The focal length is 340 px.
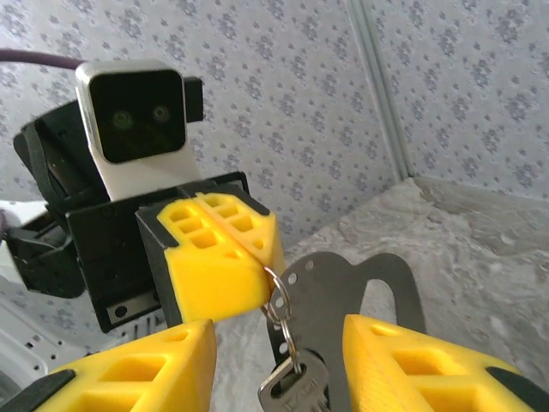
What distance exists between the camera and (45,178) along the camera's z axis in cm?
21.5

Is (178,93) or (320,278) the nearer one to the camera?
(320,278)

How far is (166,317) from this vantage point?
0.153m

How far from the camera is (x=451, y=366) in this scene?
0.065 metres

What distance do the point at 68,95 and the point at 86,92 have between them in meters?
0.583

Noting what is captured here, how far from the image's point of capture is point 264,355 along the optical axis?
524mm

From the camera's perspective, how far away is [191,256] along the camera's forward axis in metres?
0.121

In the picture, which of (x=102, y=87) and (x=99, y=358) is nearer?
(x=99, y=358)

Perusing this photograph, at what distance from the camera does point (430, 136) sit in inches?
30.60

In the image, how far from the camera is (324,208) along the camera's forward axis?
863mm

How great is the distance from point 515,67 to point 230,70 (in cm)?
51.6

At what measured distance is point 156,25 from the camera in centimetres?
63.8

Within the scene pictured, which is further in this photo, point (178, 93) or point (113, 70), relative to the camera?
point (178, 93)

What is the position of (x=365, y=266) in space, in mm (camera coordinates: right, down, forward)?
(39, 26, 143)

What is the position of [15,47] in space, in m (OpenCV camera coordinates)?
(-0.447, -0.273, 0.571)

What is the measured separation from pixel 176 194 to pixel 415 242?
54.8 centimetres

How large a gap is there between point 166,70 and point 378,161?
2.640ft
